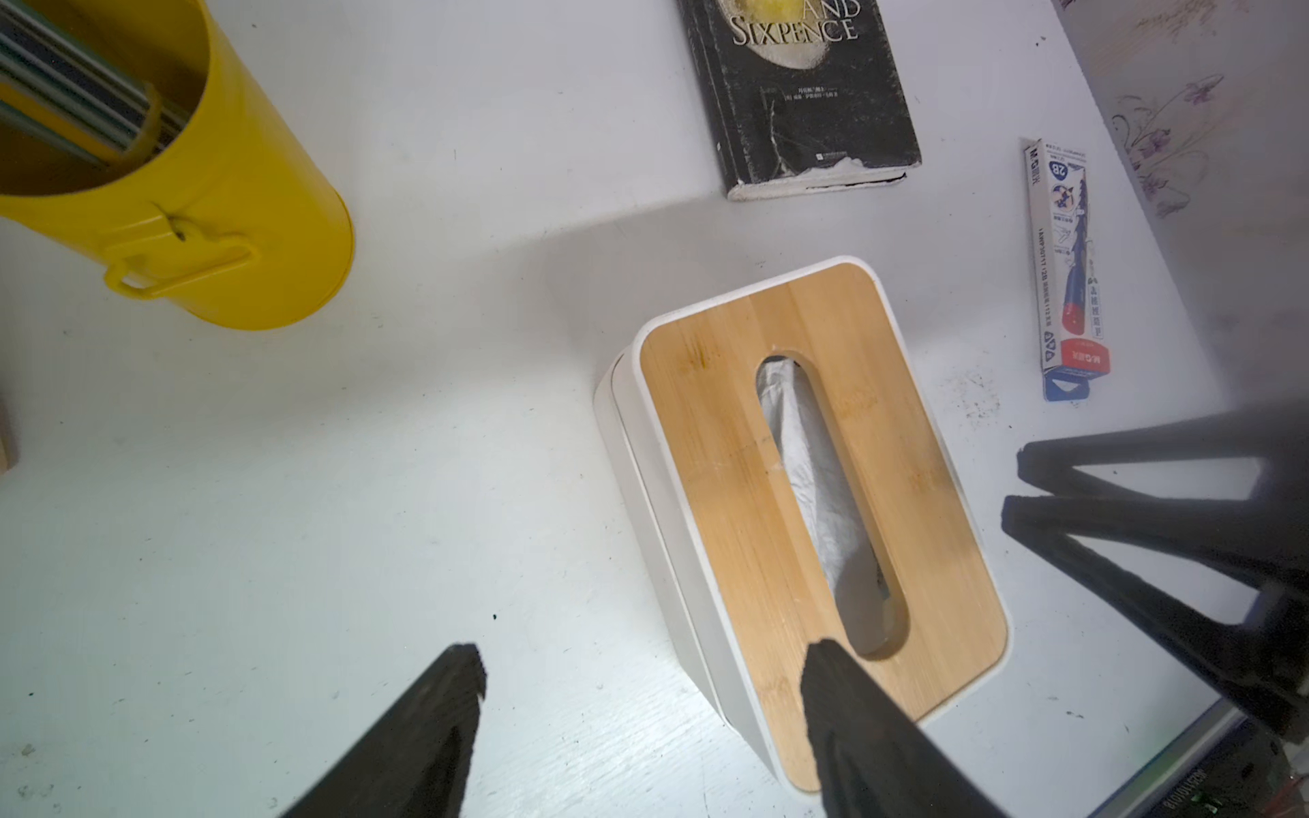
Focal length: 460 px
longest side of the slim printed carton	0.197 meters
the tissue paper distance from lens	0.215 meters
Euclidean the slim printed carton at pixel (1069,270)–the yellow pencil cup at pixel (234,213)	0.520 meters
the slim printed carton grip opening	0.045 meters
